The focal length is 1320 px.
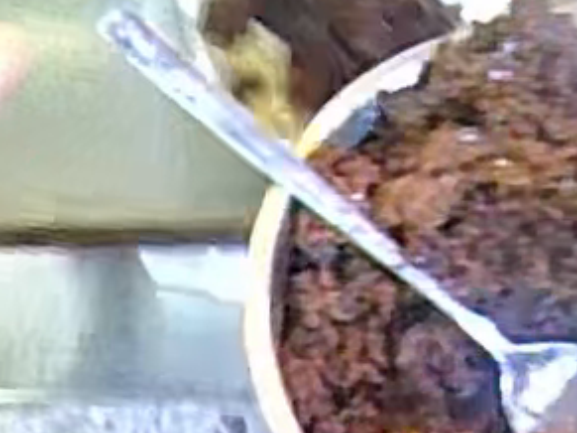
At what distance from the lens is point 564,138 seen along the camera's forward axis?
14.54 inches

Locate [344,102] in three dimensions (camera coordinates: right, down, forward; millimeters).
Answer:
(16, -33, 377)

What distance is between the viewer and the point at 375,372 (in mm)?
377

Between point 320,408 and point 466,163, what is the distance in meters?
0.079

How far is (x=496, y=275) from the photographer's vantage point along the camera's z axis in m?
0.383

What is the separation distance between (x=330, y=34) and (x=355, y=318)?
17.5cm

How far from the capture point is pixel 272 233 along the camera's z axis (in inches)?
14.00

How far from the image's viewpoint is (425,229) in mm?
368

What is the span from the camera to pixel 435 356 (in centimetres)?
38.9

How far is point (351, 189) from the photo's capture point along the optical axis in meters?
0.367

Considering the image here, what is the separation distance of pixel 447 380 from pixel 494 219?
4.9 centimetres

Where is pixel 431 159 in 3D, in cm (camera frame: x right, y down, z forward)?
(4.0, -1.6, 37.4)

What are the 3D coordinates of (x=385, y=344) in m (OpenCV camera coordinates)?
(0.028, 0.036, 0.378)

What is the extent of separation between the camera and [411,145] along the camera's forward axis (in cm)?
37.5

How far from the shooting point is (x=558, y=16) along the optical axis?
1.233 ft
